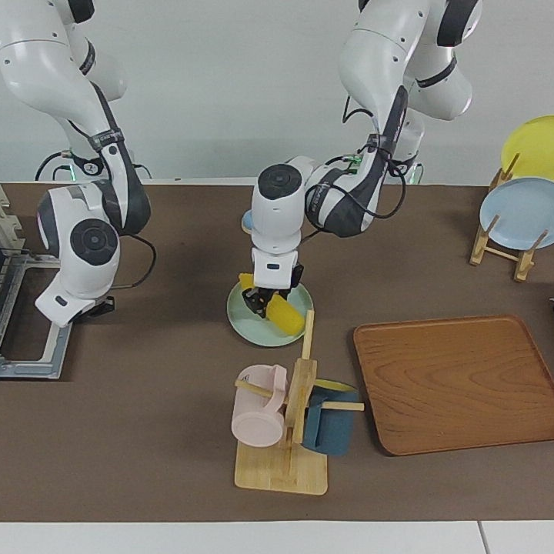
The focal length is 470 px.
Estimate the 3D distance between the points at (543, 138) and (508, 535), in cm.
85.8
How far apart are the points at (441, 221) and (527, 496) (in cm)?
63.2
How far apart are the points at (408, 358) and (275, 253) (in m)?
0.375
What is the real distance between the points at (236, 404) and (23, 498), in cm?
41.7
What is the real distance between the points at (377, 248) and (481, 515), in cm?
58.2
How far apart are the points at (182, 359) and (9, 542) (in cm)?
41.1
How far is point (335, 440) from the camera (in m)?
0.687
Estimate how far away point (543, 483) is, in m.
0.826
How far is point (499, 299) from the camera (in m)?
1.049
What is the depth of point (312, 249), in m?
1.125
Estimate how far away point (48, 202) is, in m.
0.729
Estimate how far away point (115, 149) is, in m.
0.783
